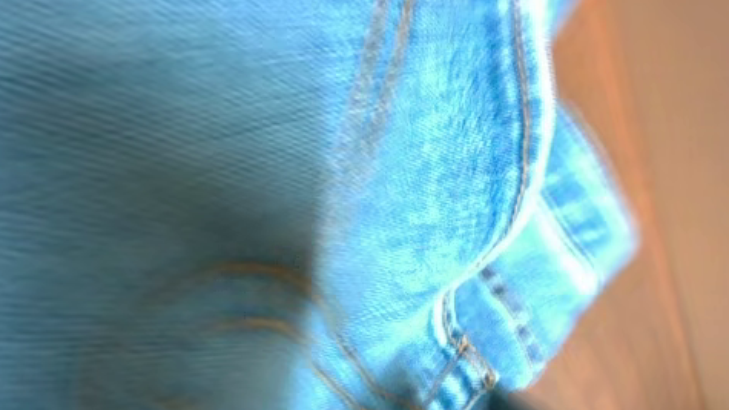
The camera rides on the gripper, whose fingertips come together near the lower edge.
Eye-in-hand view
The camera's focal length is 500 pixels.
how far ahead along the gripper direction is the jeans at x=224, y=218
Still 0.093 m.
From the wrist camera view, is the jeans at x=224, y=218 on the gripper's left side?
Yes.
